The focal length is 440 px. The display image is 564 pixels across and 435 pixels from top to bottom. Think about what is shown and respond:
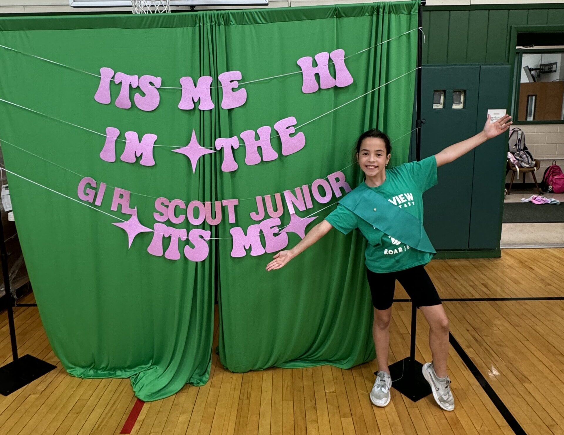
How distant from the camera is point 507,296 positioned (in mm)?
3621

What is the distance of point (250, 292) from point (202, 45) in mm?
1326

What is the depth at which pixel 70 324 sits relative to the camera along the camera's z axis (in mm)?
2539

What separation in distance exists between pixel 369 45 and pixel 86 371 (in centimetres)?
242

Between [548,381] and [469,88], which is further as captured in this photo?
[469,88]

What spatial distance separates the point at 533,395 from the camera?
234cm

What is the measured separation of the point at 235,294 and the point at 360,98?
1.25 m

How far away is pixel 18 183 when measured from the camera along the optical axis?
2.39 metres

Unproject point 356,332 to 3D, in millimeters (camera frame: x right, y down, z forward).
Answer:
(436, 670, 2584)

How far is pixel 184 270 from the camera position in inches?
96.7

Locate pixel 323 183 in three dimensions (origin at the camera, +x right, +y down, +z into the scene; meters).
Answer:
(0.22, -0.18, 2.36)

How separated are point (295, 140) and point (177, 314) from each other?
1163 millimetres

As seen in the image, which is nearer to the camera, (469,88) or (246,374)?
(246,374)

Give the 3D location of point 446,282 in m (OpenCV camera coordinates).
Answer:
(1.46, 0.58, 3.94)

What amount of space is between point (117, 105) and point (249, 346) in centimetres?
150

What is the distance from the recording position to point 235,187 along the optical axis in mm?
2377

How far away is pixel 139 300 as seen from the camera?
2.50 m

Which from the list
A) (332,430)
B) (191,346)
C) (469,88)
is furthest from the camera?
(469,88)

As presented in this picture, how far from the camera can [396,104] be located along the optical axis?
7.57 feet

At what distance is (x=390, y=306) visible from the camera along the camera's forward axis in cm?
226

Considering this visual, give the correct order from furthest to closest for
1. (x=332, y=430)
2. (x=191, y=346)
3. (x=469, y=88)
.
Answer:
(x=469, y=88) → (x=191, y=346) → (x=332, y=430)

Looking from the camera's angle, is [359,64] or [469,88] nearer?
[359,64]

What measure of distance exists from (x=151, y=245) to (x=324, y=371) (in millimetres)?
1230
